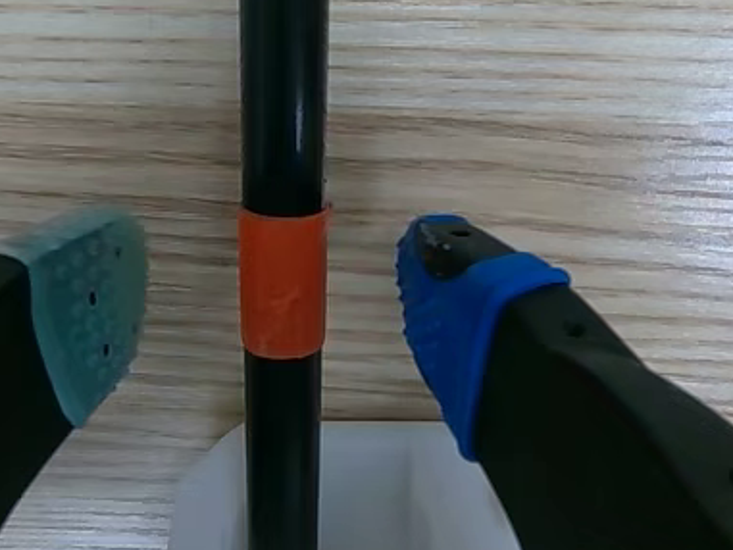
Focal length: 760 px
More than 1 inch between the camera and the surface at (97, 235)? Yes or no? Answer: Yes
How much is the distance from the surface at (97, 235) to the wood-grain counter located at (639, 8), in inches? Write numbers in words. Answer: Four inches
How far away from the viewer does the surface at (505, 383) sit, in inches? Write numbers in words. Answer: Three inches
